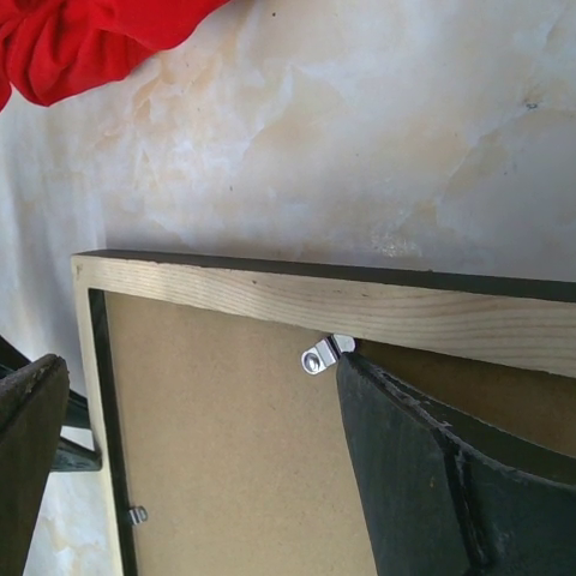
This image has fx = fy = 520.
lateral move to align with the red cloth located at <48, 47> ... left 6.0 centimeters
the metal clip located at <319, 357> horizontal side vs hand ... right
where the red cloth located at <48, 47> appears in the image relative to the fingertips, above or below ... above
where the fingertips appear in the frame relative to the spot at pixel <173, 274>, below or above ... below
